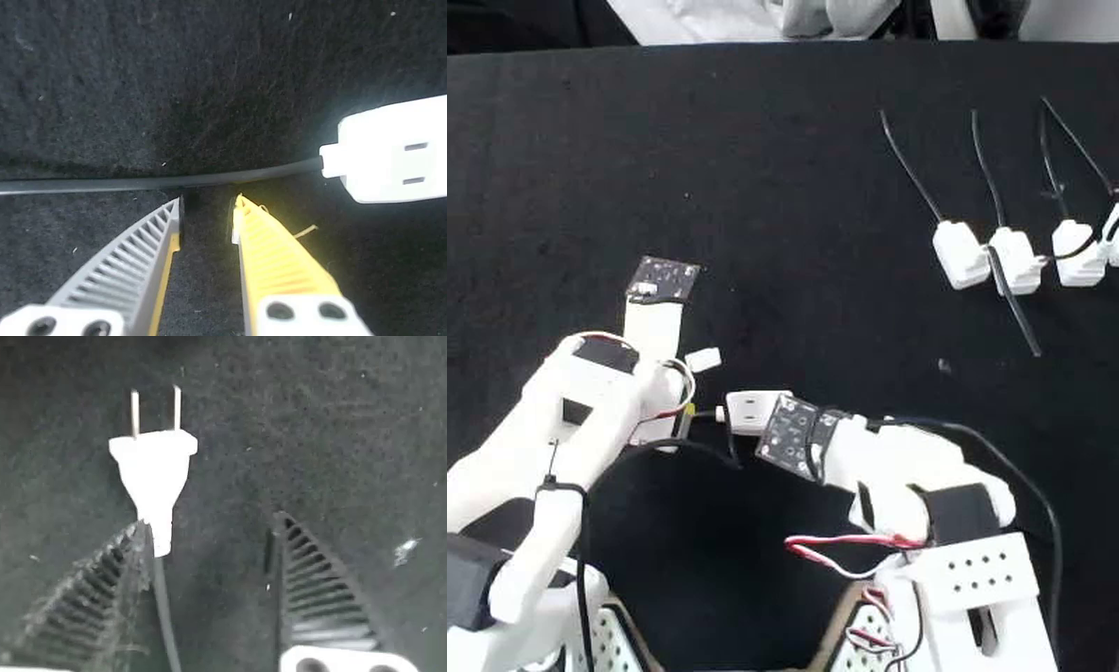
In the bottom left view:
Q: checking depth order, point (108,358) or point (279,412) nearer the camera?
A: point (108,358)
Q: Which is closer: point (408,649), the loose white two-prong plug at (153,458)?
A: loose white two-prong plug at (153,458)
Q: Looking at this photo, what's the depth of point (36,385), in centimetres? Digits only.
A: 11.2
